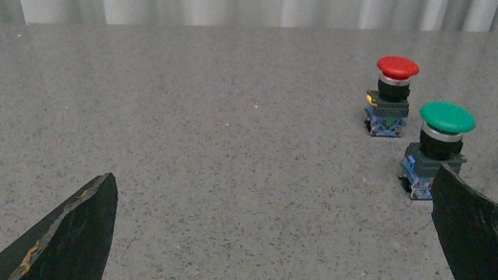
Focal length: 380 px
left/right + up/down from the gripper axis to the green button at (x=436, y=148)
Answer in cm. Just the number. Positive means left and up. -14.5, -10.4
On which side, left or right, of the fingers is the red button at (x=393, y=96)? right
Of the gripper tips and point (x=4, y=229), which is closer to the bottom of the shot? point (x=4, y=229)
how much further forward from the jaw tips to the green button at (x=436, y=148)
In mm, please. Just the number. 153
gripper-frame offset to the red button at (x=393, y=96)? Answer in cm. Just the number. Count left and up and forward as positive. -14.5, -10.8, 24.1
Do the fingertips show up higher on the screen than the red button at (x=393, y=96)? no
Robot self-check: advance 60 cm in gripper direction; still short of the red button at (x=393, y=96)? no
